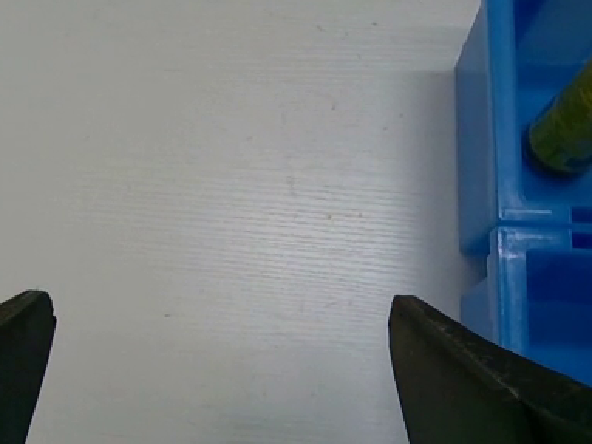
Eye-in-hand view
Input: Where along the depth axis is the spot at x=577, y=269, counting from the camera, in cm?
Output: about 28.9 cm
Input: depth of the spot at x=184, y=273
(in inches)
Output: about 14.6 in
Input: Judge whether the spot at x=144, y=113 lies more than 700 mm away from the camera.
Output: nope
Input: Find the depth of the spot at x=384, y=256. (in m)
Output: about 0.374 m
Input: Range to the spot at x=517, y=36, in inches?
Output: about 14.7 in
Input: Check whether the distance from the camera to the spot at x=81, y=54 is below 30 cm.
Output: nope
